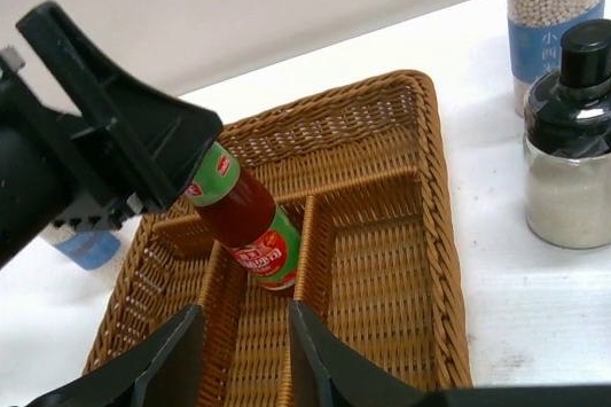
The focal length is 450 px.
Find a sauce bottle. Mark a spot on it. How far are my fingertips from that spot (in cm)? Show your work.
Where the fingertips would meet: at (244, 312), depth: about 14.9 cm
Sauce bottle: at (239, 209), depth: about 30.9 cm
Ahead = object depth - fingertip depth = 30.9 - 14.9 = 16.0 cm
Right of the fingertips: about -0.9 cm
Down from the fingertips: about -5.0 cm
Total distance = sqrt(ahead^2 + right^2 + down^2) = sqrt(16.0^2 + (-0.9)^2 + (-5.0)^2) = 16.8 cm
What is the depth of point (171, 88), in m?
0.783
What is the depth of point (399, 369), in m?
0.308
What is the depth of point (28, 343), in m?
0.547
